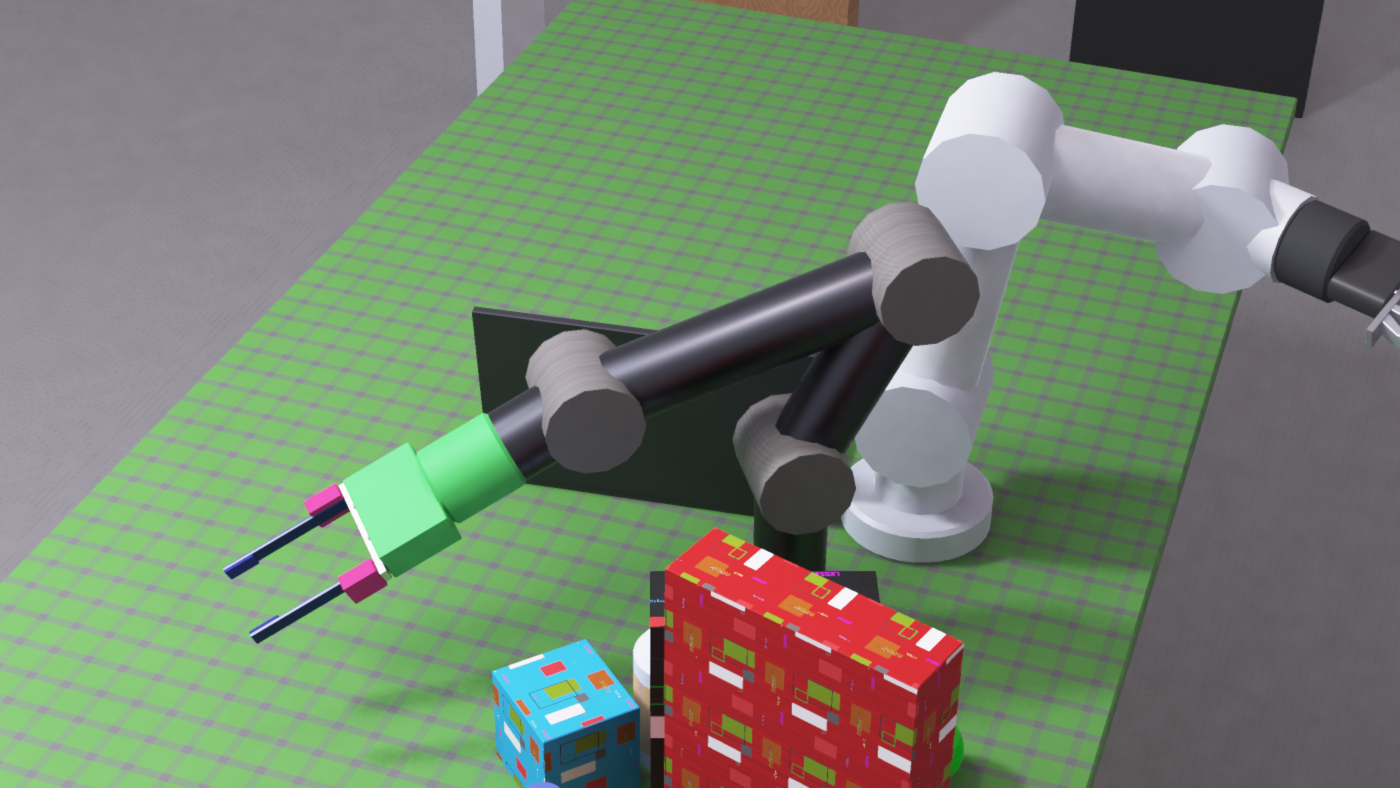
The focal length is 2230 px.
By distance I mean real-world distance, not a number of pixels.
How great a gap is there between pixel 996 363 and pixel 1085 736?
53.9 centimetres

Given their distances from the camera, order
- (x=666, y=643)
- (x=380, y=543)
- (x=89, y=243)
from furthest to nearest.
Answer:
1. (x=89, y=243)
2. (x=380, y=543)
3. (x=666, y=643)

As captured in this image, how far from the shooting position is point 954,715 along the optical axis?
4.662 ft

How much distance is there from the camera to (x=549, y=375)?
1715 millimetres

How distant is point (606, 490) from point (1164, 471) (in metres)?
0.520

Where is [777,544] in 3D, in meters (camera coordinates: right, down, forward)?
(0.062, 0.121, 1.789)

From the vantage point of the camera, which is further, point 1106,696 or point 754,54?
point 754,54

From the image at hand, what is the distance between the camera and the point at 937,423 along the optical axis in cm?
187.8

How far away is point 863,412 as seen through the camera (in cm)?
173.2

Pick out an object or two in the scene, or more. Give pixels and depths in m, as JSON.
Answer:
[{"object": "box", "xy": [566, 721], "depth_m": 1.658}]

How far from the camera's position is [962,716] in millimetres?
1796

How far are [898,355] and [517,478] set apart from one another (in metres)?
0.308

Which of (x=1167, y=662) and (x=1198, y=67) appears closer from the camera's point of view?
(x=1167, y=662)

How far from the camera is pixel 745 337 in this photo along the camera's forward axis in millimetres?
1690

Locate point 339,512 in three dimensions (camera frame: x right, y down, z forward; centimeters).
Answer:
(-28.4, 9.3, 175.2)

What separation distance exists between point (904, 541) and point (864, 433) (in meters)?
0.108

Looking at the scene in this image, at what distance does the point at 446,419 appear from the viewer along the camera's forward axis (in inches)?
83.92

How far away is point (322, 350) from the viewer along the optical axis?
2228 millimetres
